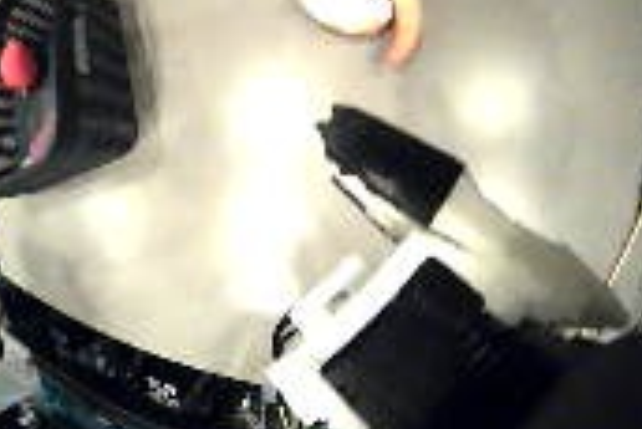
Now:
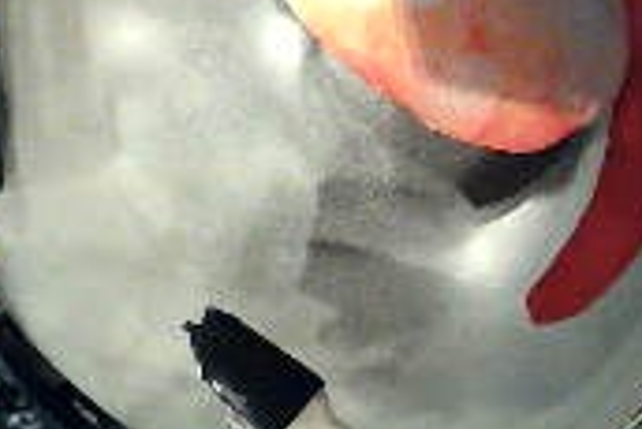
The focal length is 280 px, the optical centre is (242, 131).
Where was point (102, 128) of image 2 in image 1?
[240, 73]
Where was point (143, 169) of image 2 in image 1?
[263, 82]
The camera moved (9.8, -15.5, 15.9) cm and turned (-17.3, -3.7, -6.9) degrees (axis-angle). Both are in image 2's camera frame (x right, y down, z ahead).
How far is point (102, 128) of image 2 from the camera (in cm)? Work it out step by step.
Same point in image 1: (240, 73)
Lens distortion: too large to triangulate
Depth ≈ 12.5 cm
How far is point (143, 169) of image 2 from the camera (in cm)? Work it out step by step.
Same point in image 1: (263, 82)
Lens distortion: small
With the camera's turn undone = (263, 82) rotated by (17.3, 3.7, 6.9) degrees = (297, -9)
Shift in y = -9 - 169 = -178 px
Pixels from centre = -9 - 131 = -140 px
Depth = (focal length · move down - pixels from centre · move ahead) / shift = (280 · (-15.5) - (-140) · 15.9) / (-178) = (-4340 - (-2226)) / (-178) = -2114 / (-178) = 11.9 cm
